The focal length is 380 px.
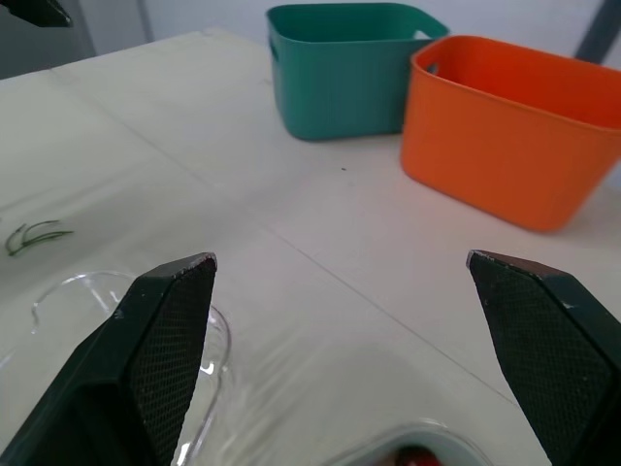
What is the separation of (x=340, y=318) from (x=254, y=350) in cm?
8.4

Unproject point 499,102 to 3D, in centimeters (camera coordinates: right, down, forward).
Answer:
(19.1, -13.4, 38.0)

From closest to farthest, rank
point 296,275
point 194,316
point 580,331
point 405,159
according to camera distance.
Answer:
point 580,331 < point 194,316 < point 296,275 < point 405,159

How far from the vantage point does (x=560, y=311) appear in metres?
0.067

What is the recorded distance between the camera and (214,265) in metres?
0.103

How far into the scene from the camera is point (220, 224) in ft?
1.441

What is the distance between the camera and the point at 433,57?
1.565 ft

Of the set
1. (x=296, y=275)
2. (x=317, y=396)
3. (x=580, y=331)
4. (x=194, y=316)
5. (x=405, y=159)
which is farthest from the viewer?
(x=405, y=159)

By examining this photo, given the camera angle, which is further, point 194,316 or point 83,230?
point 83,230

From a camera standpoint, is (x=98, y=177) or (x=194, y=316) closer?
(x=194, y=316)

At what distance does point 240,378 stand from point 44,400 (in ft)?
0.890

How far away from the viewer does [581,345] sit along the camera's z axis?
0.061m

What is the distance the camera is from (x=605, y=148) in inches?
14.00

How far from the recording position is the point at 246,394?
0.988 ft

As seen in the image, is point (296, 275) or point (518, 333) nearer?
point (518, 333)

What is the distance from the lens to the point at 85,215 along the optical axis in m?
0.439

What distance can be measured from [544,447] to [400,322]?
290 millimetres

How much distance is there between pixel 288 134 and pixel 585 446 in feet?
1.826

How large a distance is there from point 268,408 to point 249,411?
0.014m

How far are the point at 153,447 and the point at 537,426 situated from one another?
7.1 centimetres

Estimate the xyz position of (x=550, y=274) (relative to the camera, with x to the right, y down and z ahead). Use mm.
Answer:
(48, 8, 75)

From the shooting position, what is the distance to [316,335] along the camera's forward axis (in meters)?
0.344

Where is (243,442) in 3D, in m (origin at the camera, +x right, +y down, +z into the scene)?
(-0.049, 0.152, 0.277)
